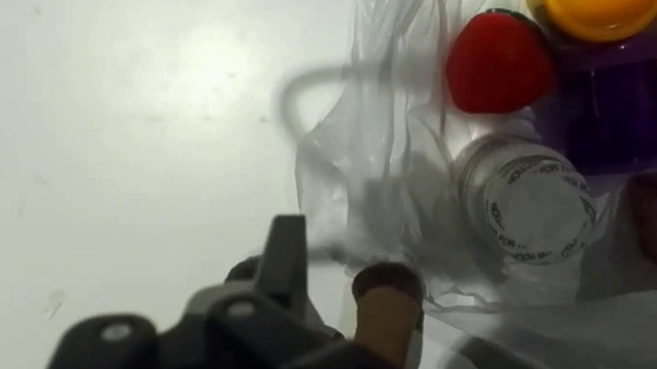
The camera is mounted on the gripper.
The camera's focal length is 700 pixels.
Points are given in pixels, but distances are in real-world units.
The point at <216, 14> to the point at <387, 163>, how far? 109 mm
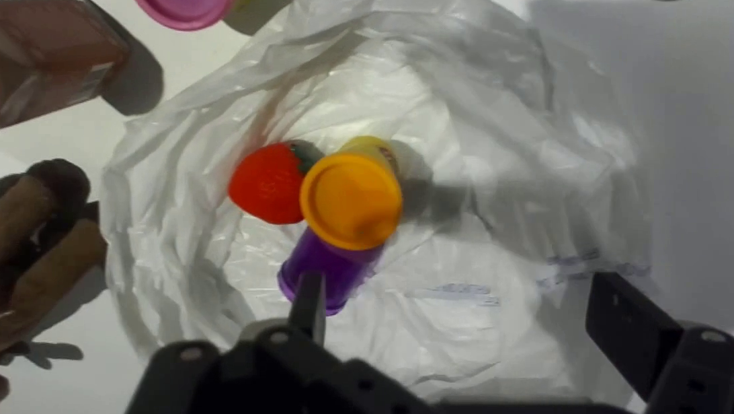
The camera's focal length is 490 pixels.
The orange-yellow lid @ <351, 201> to the point at <636, 179>, how far? 135 mm
